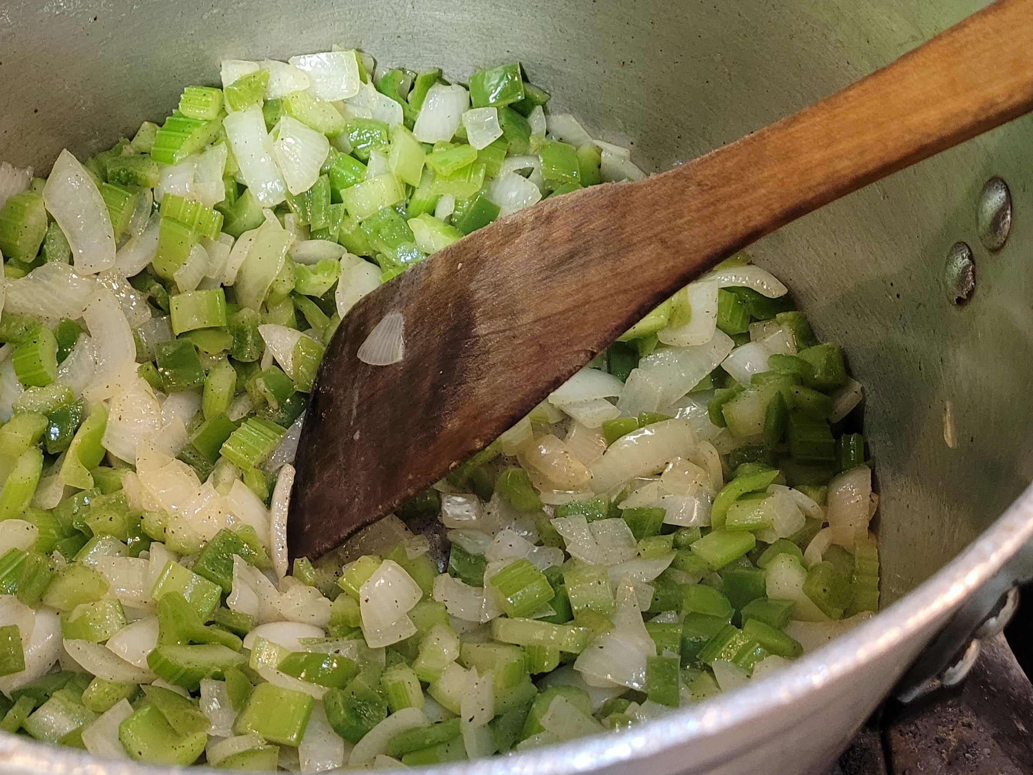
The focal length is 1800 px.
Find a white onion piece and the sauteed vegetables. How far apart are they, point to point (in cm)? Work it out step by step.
White onion piece: at (80, 214), depth ~ 51.8 cm
Sauteed vegetables: at (186, 434), depth ~ 50.1 cm
Gap across the image ~ 7.0 cm
Depth gap = 51.8 - 50.1 = 1.7 cm
Distance = sqrt(gap across the image**2 + depth gap**2) = sqrt(7.0**2 + 1.7**2) = 7.2 cm
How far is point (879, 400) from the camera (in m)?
0.486
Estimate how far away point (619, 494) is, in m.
0.483
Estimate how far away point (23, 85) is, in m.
0.512
